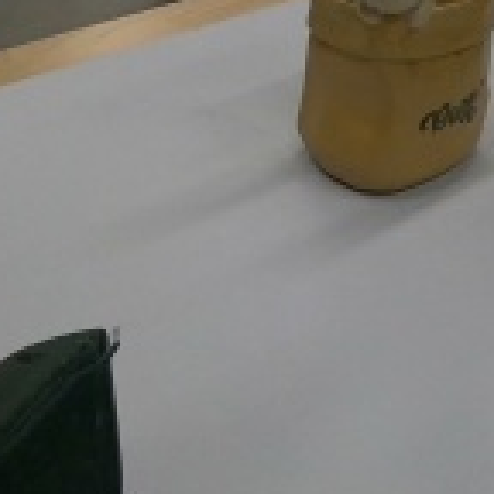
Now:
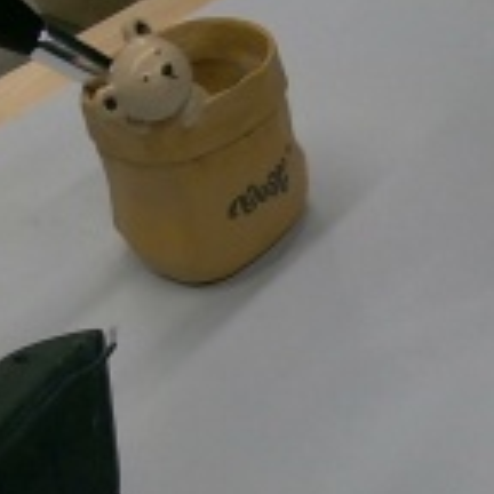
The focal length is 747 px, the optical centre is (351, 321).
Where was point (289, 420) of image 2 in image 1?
[448, 319]
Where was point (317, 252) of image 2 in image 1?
[482, 189]
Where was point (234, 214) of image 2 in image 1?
[424, 128]
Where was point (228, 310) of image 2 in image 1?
[392, 219]
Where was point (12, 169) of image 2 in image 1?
[190, 70]
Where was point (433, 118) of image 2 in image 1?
out of view
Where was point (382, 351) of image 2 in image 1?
out of view
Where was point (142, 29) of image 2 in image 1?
out of view
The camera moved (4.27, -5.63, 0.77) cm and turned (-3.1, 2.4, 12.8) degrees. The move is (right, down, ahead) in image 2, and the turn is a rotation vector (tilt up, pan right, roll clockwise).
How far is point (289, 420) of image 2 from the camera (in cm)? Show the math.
Match in image 1: (448, 319)
Lens distortion: small
With the camera's turn undone = (448, 319) rotated by (3.1, -2.4, -12.8) degrees = (409, 261)
Disparity in y = 261 - 420 = -159 px
Pixels from centre = 261 - 321 = -60 px
Depth = (focal length * move down - pixels from centre * move ahead) / disparity = (747 * (-5.63) - (-60) * 0.77) / (-159) = (-4205.61 - (-46.2)) / (-159) = -4159.41 / (-159) = 26.2 cm
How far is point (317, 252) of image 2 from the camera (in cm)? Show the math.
Match in image 1: (482, 189)
Lens distortion: small
With the camera's turn undone = (482, 189) rotated by (3.1, -2.4, -12.8) degrees = (414, 126)
Disparity in y = 126 - 252 = -126 px
Pixels from centre = 126 - 321 = -195 px
Depth = (focal length * move down - pixels from centre * move ahead) / disparity = (747 * (-5.63) - (-195) * 0.77) / (-126) = (-4205.61 - (-150.15)) / (-126) = -4055.46 / (-126) = 32.2 cm
